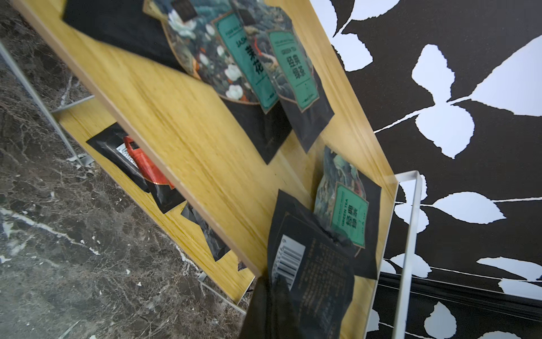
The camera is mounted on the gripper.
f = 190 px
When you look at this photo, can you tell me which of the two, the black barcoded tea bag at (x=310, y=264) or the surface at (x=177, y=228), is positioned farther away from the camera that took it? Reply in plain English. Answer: The more distant is the surface at (x=177, y=228).
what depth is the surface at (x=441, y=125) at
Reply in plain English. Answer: About 358 mm.
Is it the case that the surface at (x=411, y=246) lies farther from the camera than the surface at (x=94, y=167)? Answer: Nope
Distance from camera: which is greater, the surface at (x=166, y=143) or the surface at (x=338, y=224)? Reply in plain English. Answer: The surface at (x=338, y=224) sits farther back.
